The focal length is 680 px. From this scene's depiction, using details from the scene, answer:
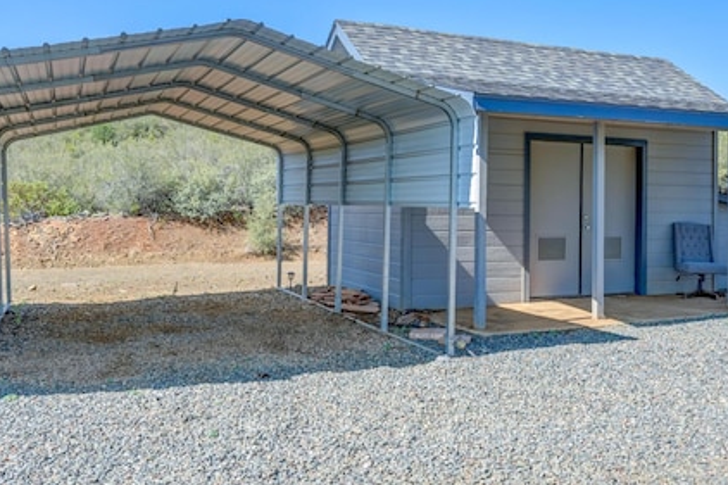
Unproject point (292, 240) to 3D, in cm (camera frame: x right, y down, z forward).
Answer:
(-184, -5, 1782)

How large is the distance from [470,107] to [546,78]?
5094 mm

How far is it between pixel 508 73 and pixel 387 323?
4.80 metres

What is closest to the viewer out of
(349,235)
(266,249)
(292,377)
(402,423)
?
(402,423)

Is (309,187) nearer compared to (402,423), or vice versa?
(402,423)

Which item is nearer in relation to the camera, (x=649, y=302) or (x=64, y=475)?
(x=64, y=475)

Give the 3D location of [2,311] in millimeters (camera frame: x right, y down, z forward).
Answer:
(-4490, 852, 8834)

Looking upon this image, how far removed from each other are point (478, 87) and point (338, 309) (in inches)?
136

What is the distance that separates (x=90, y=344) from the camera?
6.98 metres

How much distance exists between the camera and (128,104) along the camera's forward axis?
8562 millimetres

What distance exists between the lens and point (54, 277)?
43.2 feet

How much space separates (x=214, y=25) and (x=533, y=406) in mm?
3794

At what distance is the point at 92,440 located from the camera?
4.07 meters

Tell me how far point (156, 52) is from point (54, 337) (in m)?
3.29

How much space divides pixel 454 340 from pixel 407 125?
228 cm

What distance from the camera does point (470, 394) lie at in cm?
505

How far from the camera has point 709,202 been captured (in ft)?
33.6

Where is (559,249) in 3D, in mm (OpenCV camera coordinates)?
(2800, 98, 9532)

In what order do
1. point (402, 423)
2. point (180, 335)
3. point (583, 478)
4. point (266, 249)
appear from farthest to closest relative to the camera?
point (266, 249), point (180, 335), point (402, 423), point (583, 478)

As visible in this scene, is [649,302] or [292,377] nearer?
[292,377]

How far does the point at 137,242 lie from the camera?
16.4 m

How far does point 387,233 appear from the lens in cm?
753

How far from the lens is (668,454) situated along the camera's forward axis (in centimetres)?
375
